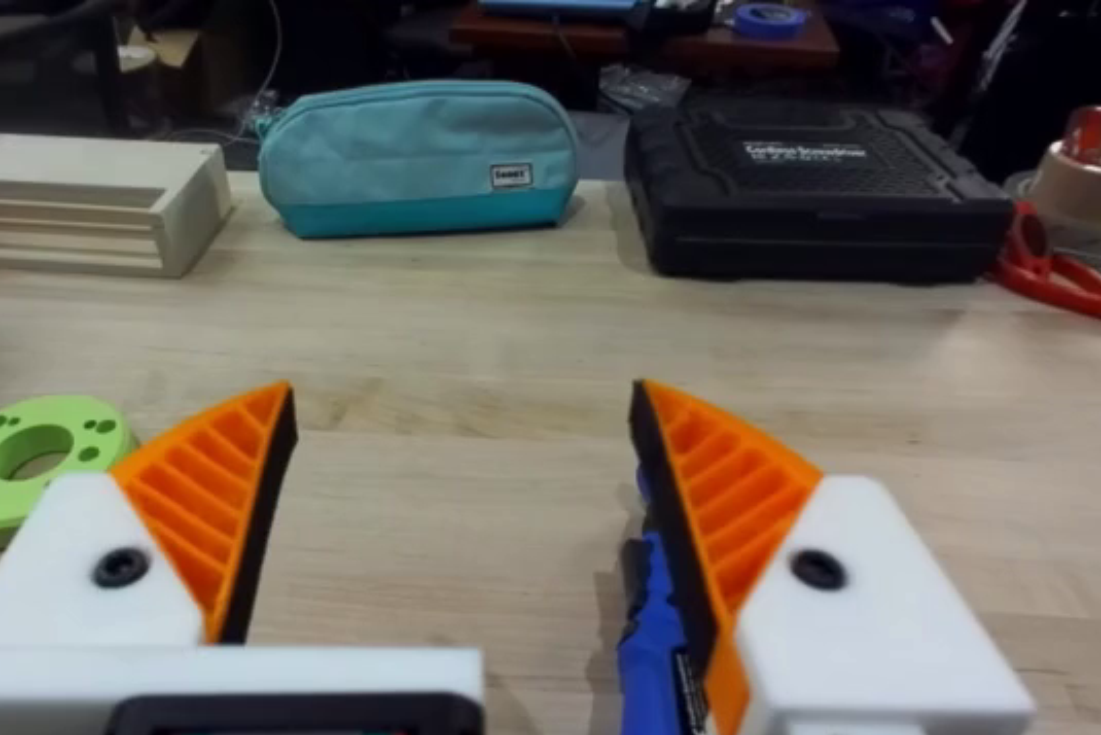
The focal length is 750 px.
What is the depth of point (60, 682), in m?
0.096
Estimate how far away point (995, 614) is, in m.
0.319
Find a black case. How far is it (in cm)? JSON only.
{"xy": [815, 186], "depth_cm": 49.3}
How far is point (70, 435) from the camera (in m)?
0.380
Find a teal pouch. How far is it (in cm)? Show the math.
Pixel: (418, 157)
Edges: (257, 165), (576, 150)
Size in the image = √((576 − 257)² + (165 − 150)²) = 319 px
Actual size ≈ 23.6 cm
Depth = focal length × actual size / size in the image = 750 × 23.6 / 319 = 55.5 cm
